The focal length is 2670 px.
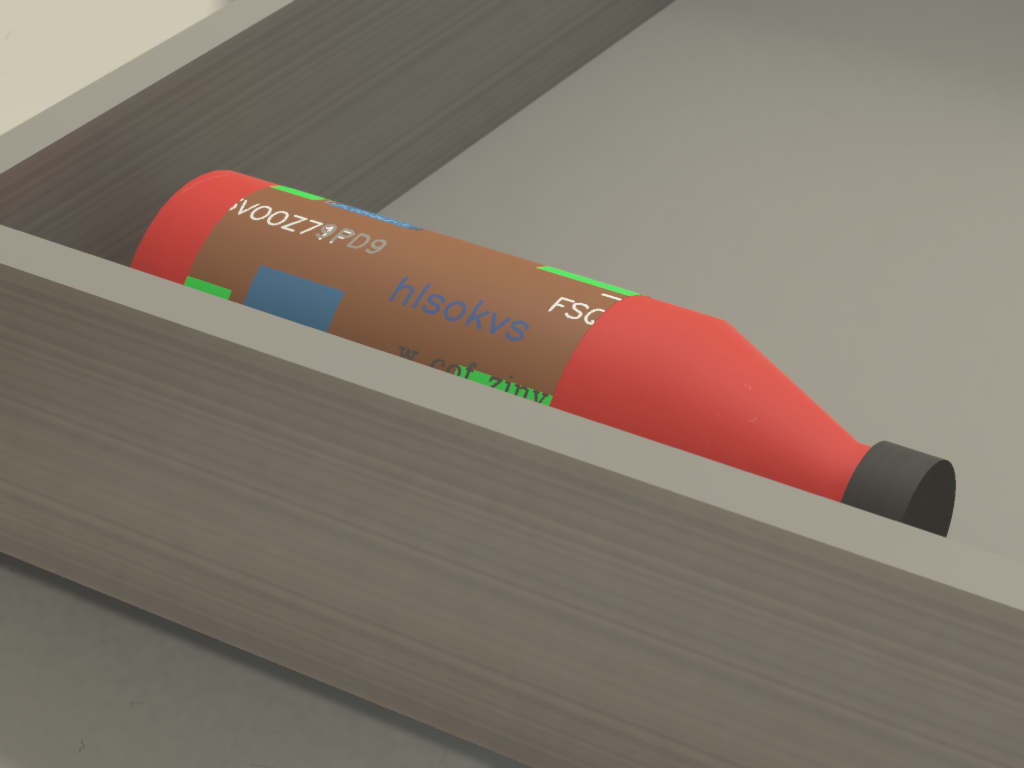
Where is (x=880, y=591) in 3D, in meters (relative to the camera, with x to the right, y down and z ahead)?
(0.062, 0.035, 0.449)

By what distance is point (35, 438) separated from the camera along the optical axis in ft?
1.820

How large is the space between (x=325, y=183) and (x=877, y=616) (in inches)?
10.46

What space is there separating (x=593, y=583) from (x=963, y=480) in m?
0.139

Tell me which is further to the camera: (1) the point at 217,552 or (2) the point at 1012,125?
(2) the point at 1012,125

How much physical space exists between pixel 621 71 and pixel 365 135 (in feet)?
0.375

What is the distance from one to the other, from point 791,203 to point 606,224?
5.0 centimetres

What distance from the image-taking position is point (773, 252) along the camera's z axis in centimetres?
68.2

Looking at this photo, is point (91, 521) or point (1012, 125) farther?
point (1012, 125)

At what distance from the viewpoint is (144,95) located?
603mm

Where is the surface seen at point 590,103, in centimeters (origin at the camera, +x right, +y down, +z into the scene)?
(2.2, -7.9, 75.6)

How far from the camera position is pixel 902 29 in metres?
0.796

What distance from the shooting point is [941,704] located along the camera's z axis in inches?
17.84

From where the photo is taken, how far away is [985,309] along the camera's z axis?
2.156 feet

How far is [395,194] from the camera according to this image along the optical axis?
2.321 ft

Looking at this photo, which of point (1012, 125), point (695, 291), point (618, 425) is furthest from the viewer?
point (1012, 125)

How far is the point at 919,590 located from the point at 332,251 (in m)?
0.176

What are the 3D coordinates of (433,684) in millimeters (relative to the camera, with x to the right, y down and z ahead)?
(-15, 59, 522)

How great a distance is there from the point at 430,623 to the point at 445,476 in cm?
3.6

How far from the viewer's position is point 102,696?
1.773ft

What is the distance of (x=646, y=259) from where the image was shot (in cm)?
68.0

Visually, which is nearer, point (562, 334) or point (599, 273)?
point (562, 334)

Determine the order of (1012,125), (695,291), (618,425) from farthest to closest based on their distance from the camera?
(1012,125) → (695,291) → (618,425)
